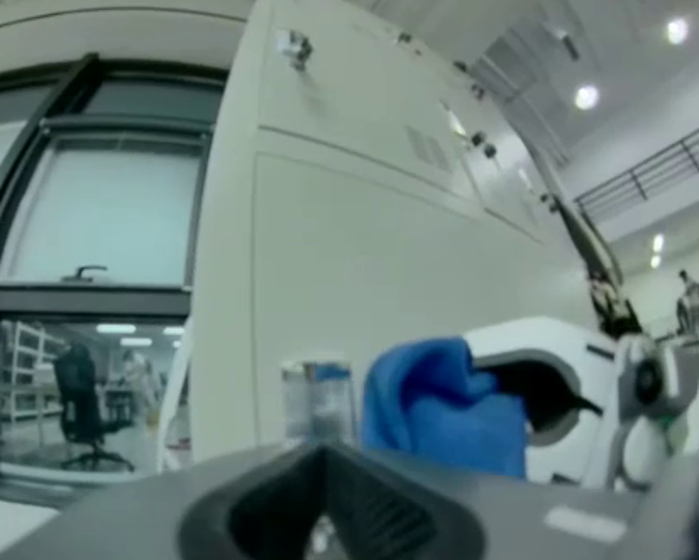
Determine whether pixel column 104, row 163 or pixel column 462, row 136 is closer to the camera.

pixel column 462, row 136

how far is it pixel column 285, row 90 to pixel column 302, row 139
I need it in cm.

7.6

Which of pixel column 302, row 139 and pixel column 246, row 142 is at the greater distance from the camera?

pixel column 302, row 139

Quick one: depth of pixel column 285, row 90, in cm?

22.0

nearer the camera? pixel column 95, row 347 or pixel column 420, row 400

pixel column 420, row 400

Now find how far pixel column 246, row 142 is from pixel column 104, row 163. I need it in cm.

122.6

